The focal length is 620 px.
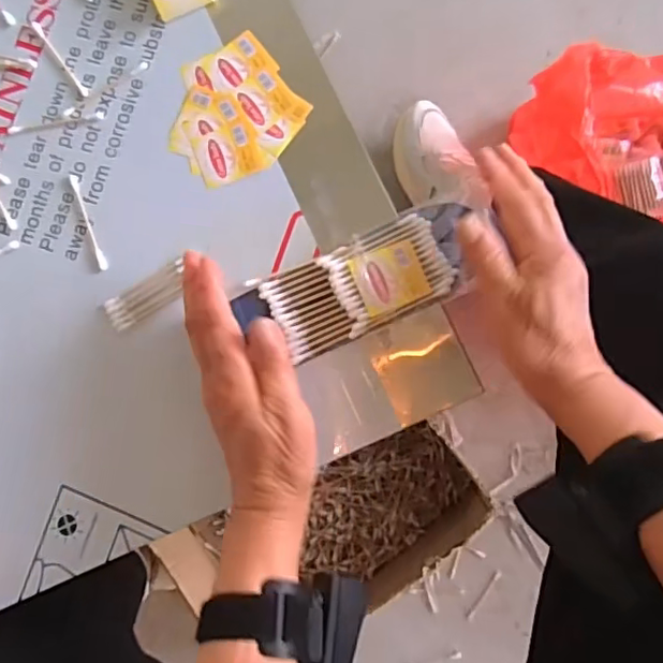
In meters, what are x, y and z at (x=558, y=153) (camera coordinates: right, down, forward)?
(0.236, -0.187, 0.652)

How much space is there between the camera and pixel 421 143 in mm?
789

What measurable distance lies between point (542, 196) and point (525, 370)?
109mm

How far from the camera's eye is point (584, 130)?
24.70 inches

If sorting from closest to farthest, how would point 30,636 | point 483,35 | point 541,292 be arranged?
point 541,292
point 30,636
point 483,35

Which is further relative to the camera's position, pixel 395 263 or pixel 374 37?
pixel 374 37

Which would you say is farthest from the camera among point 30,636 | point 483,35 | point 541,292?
point 483,35

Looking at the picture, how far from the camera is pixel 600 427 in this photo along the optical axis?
13.08 inches

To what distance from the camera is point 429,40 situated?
2.851ft

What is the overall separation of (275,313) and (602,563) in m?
0.234

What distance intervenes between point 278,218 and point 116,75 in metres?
0.164

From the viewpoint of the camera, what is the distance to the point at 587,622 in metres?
0.388

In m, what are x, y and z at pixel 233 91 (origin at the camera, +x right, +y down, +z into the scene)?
(-0.070, -0.170, 0.424)

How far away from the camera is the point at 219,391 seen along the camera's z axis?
0.350 metres

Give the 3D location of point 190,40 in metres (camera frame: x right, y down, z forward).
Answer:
(-0.102, -0.210, 0.428)

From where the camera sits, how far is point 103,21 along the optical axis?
0.434 m

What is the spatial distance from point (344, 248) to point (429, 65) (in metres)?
0.574

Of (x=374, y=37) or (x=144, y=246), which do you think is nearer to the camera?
(x=144, y=246)

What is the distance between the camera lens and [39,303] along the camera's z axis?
43.1 centimetres

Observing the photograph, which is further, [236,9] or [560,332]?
[236,9]

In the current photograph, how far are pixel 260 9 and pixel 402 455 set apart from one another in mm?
566

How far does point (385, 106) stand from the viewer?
0.879m

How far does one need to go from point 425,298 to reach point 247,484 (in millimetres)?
161
